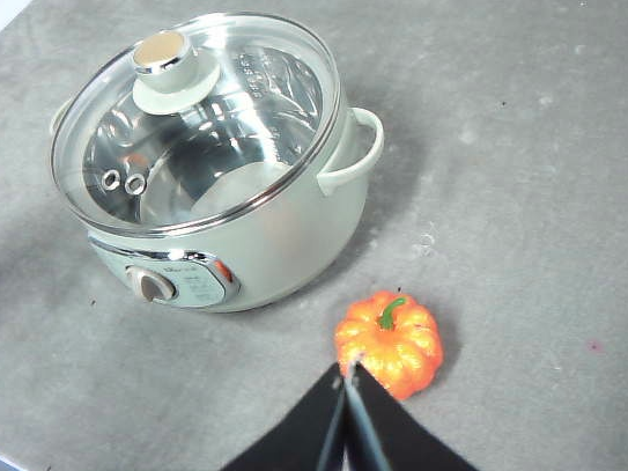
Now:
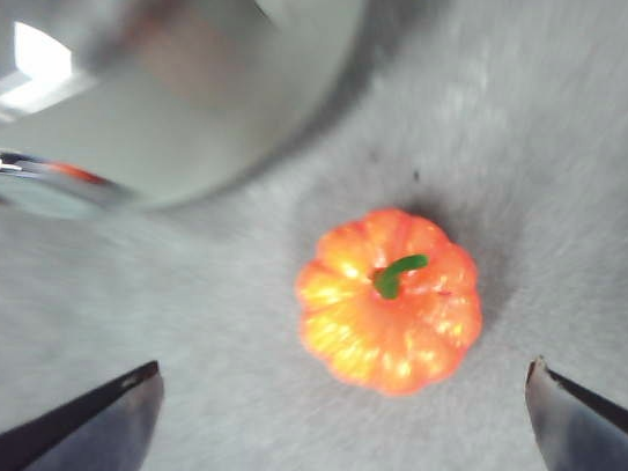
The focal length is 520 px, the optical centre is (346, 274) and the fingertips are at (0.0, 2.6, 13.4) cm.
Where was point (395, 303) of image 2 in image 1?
[390, 331]
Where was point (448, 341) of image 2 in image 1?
[422, 351]
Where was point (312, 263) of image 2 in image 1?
[344, 320]
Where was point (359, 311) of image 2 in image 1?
[370, 338]
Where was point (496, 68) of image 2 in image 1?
[439, 234]
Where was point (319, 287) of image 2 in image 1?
[348, 329]
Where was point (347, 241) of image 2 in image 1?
[363, 305]
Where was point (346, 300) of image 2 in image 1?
[363, 332]
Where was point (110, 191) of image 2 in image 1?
[234, 286]
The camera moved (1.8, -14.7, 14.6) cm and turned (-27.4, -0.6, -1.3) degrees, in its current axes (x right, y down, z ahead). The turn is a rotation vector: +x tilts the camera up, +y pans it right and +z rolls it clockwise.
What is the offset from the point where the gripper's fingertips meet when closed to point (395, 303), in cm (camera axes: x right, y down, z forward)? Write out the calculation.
Same point in image 1: (390, 331)
Lens distortion: small
Corrected for the turn = (390, 331) rotated by (27.4, 0.6, 1.3) degrees = (400, 74)
Disparity in y = 74 - 303 = -229 px
Pixels from centre = 74 - 274 = -200 px
Depth = (focal length · move down - pixels from centre · move ahead) / disparity = (520 · (-14.7) - (-200) · 14.6) / (-229) = (-7644 - (-2920)) / (-229) = -4724 / (-229) = 20.6 cm
Right of the camera = (x - centre x) · depth / focal length = (395 - 346) · 20.6 / 520 = 1.9 cm
Down from the camera = (y - centre y) · depth / focal length = (303 - 274) · 20.6 / 520 = 1.1 cm
From the fingertips = (right, down, depth) - fingertips = (1.9, 1.1, 20.6) - (0.0, 2.6, 13.4) = (1.9, -1.5, 7.2) cm
Between the fingers? no
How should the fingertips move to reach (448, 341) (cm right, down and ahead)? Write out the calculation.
Same point in image 1: (422, 351)
Lens distortion: small
Corrected for the turn = (422, 351) rotated by (27.4, 0.6, 1.3) degrees = (432, 97)
Disparity in y = 97 - 341 = -244 px
Pixels from centre = 97 - 274 = -177 px
Depth = (focal length · move down - pixels from centre · move ahead) / disparity = (520 · (-14.7) - (-177) · 14.6) / (-244) = (-7644 - (-2584.2)) / (-244) = -5059.8 / (-244) = 20.7 cm
Right of the camera = (x - centre x) · depth / focal length = (448 - 346) · 20.7 / 520 = 4.1 cm
Down from the camera = (y - centre y) · depth / focal length = (341 - 274) · 20.7 / 520 = 2.7 cm
From the fingertips = (right, down, depth) - fingertips = (4.1, 2.7, 20.7) - (0.0, 2.6, 13.4) = (4.1, 0.1, 7.3) cm
Between the fingers? no
